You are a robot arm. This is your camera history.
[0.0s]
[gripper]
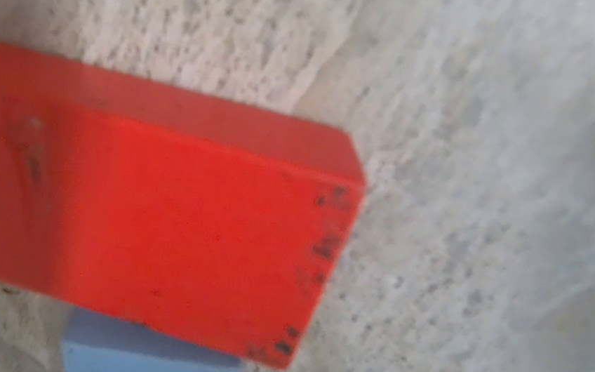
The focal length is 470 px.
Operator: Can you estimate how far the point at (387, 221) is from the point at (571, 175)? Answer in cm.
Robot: Estimated: 2 centimetres.
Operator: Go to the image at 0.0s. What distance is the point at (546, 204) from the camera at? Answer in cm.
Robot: It's about 7 centimetres away.
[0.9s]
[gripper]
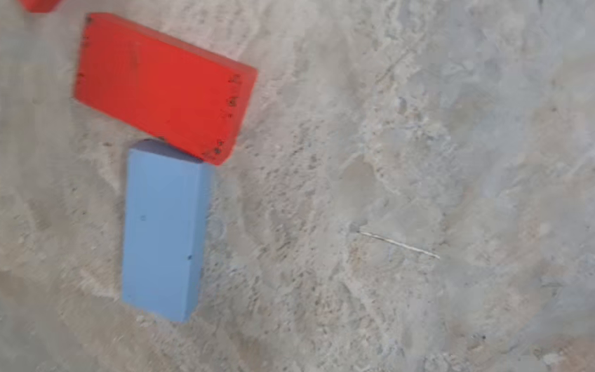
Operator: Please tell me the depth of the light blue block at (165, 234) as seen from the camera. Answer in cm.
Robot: 16 centimetres from the camera.
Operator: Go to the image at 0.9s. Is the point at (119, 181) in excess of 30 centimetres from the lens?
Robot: No.
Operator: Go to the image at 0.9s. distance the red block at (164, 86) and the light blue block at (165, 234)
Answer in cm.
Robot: Looks like 5 centimetres.
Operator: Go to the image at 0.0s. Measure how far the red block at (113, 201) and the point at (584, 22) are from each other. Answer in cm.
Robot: About 6 centimetres.
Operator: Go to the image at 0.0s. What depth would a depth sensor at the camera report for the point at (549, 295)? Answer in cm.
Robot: The point at (549, 295) sits about 8 centimetres away.
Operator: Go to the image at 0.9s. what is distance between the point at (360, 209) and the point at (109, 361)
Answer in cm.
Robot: Close to 13 centimetres.
